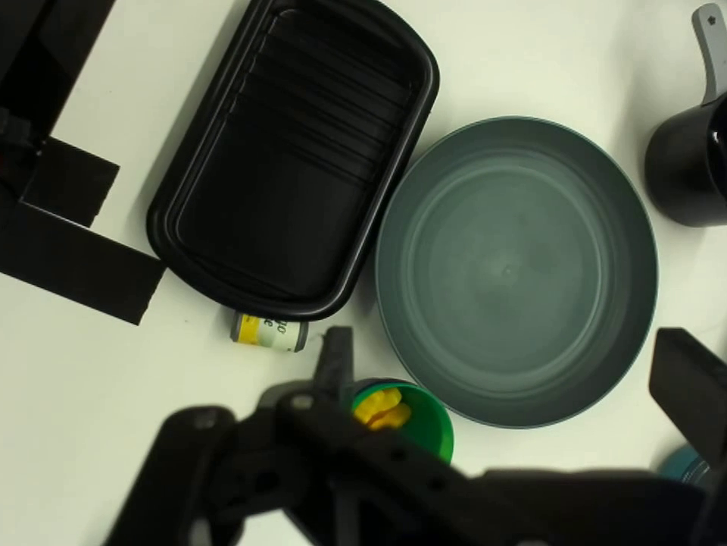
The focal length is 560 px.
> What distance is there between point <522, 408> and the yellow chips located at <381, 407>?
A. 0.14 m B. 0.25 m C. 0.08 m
A
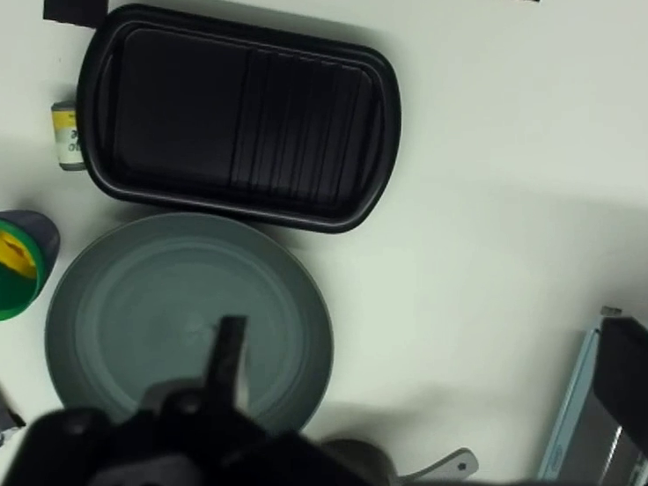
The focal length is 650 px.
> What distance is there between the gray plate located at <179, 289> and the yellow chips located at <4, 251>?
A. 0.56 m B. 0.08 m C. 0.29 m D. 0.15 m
D
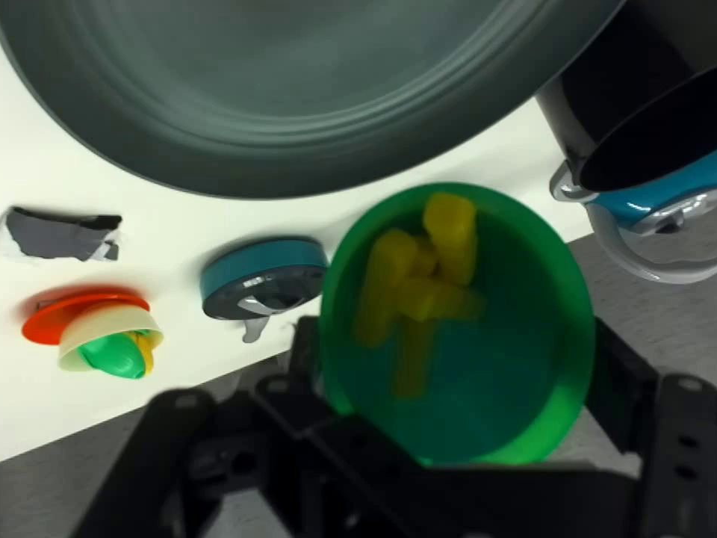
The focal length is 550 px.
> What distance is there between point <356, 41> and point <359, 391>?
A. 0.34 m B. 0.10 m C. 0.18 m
C
